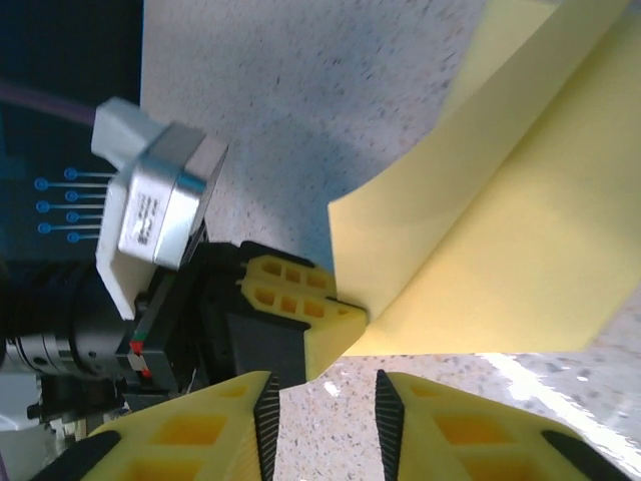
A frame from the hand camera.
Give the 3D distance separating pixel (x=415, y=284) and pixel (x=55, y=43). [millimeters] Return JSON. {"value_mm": 601}
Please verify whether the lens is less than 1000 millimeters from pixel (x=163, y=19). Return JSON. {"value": true}
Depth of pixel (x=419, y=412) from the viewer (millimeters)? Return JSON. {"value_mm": 68}
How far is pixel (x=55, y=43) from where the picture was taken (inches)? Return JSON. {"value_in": 20.6}
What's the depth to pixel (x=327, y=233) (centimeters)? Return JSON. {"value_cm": 23.7}
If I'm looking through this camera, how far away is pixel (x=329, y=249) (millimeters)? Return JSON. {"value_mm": 236}
